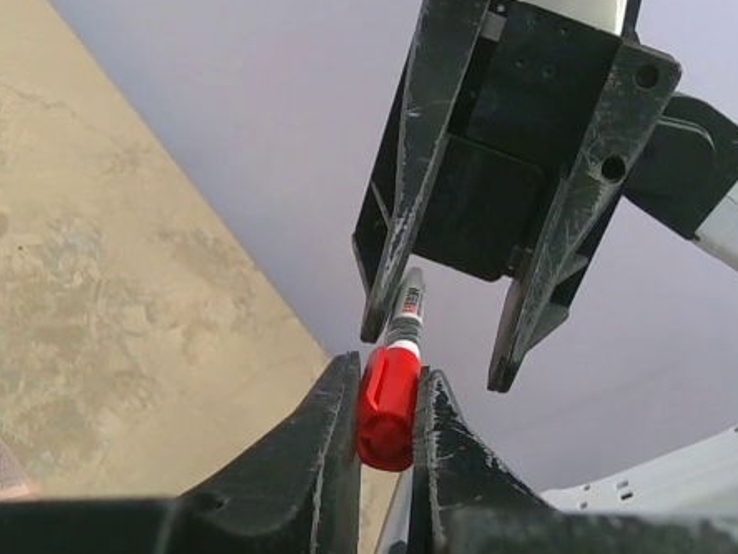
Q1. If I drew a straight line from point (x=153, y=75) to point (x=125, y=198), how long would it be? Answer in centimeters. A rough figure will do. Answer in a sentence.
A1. My estimate is 22 centimeters.

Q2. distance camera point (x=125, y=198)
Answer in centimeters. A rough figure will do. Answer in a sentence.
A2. The camera is 58 centimeters from point (x=125, y=198).

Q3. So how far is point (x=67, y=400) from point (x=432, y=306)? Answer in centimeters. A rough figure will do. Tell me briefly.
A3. Just about 41 centimeters.

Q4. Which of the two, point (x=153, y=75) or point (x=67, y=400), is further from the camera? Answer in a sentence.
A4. My answer is point (x=153, y=75).

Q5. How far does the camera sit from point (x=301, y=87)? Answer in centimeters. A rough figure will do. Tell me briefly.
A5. Depth: 70 centimeters.

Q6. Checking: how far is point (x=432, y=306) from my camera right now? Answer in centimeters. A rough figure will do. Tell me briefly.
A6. 72 centimeters.

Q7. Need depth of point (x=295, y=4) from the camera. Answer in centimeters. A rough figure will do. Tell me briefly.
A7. Maybe 68 centimeters.

